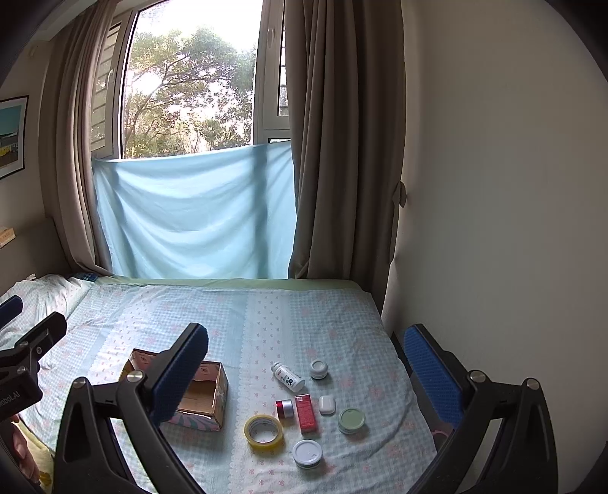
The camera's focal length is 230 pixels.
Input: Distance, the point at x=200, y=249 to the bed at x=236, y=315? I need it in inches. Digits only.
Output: 22.2
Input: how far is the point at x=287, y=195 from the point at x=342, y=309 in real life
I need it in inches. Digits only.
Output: 24.6
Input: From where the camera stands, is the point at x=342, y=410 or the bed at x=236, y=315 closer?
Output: point at x=342, y=410
